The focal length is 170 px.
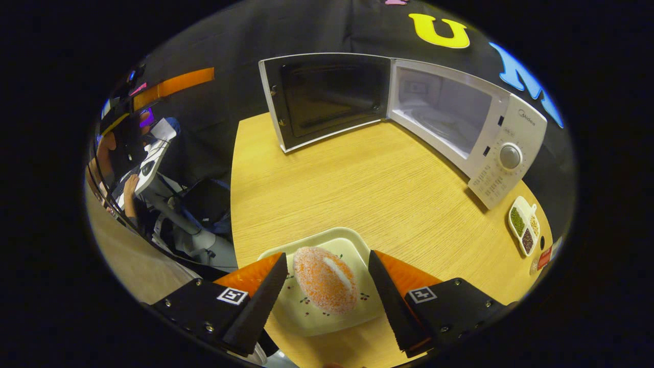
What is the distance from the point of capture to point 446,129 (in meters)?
0.318

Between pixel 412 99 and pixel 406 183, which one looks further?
pixel 412 99

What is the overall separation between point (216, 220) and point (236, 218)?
0.527 metres

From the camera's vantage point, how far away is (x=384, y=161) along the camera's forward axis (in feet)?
1.036

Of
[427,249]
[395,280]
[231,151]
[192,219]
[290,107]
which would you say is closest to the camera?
[395,280]

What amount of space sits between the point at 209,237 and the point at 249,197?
3.895 feet

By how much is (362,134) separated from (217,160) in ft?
3.658

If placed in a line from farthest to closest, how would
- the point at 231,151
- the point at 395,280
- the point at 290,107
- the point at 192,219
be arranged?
1. the point at 231,151
2. the point at 192,219
3. the point at 290,107
4. the point at 395,280

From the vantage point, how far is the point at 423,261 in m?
0.177

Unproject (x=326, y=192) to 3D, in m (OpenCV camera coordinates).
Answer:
(-0.001, 0.009, 0.272)

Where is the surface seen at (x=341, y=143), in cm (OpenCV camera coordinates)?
(3.2, -11.4, 36.4)

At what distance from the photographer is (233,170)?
1.102ft

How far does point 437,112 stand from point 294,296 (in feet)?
1.983

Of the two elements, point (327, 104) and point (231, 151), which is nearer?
point (327, 104)

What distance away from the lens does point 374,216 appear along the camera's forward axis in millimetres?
235

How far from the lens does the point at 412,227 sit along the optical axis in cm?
21.6

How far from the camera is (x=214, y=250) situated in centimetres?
96.0

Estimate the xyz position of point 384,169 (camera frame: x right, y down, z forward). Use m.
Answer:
(0.112, -0.040, 0.300)

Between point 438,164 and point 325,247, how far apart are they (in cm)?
31.2

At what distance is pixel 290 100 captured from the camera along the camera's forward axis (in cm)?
25.9

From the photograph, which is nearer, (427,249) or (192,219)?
(427,249)

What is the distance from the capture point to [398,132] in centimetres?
39.8

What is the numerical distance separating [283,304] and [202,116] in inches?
48.87
